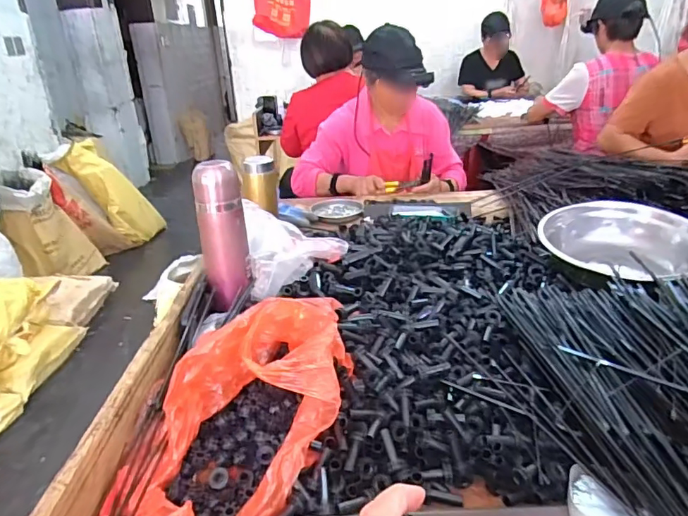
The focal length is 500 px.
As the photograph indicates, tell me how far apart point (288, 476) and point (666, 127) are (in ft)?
5.305

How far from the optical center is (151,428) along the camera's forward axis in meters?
0.504

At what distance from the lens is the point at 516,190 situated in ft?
3.834

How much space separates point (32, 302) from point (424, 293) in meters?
1.814

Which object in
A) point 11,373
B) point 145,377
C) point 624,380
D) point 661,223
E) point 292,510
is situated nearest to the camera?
point 292,510

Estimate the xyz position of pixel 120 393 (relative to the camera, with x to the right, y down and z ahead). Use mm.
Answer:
(-224, 136, 502)

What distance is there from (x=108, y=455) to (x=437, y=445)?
1.018 ft

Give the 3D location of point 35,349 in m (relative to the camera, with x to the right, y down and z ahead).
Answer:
(-1.160, 0.343, 1.884)

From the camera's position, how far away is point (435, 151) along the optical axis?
1.614 m

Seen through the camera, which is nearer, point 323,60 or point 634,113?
point 634,113

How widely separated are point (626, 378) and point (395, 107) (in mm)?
1128

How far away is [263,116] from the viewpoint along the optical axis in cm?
248.9

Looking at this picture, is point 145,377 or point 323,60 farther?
point 323,60

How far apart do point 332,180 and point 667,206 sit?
35.12 inches

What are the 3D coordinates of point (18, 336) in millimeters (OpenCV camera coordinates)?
(-1185, 286, 1824)

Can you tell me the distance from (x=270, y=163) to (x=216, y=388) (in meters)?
0.542

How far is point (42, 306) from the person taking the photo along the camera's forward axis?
197.7 centimetres

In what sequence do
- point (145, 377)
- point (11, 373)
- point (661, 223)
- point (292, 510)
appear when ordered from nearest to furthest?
point (292, 510) < point (145, 377) < point (661, 223) < point (11, 373)

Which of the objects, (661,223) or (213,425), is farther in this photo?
(661,223)

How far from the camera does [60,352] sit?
80.29 inches

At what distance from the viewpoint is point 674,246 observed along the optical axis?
28.55 inches

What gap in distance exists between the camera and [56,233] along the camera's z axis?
254.2cm

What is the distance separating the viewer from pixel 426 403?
0.509 metres
